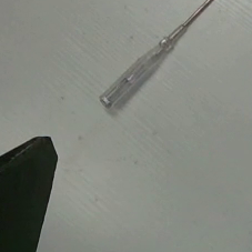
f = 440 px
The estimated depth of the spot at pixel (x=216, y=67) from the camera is 321 millimeters.
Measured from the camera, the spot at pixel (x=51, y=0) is 357 millimeters away.
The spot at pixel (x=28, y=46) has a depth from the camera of 362 millimeters.
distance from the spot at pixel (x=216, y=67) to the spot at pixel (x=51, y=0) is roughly 145 millimeters
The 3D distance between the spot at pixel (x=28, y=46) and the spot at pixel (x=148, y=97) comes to 109 millimeters.
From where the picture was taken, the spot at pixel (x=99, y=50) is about 346 millimeters away.
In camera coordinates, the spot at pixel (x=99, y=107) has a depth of 345 millimeters.
